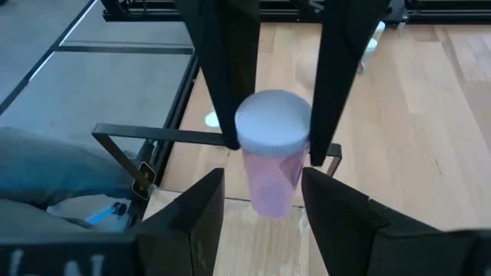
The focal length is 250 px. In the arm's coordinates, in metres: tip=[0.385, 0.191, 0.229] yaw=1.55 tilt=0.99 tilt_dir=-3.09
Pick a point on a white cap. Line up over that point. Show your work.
White cap: pixel (270, 149)
Going straight down, the gripper lands at: (267, 178)
Offset right in the picture ≈ 0.001 m
Offset up in the picture ≈ -0.006 m (measured in the arm's xy plane; from this camera angle, the point appears above the landing spot)
Picture right, in the arm's axes = (cos(yaw), sin(yaw)) = (cos(1.55), sin(1.55)) = (0.021, 1.000)
Picture up, in the arm's axes = (-sin(yaw), cos(yaw)) = (-1.000, 0.021)
Move = offset right × picture right + offset up × picture up = 0.001 × (0.021, 1.000) + (-0.006) × (-1.000, 0.021) = (0.006, 0.001) m
New position = tip + move = (0.385, 0.191) + (0.006, 0.001) = (0.391, 0.192) m
Distance to move = √(0.006² + 0.001²) = 0.006 m
Lined up before the move (within 0.02 m)? 0.006 < 0.02, so yes
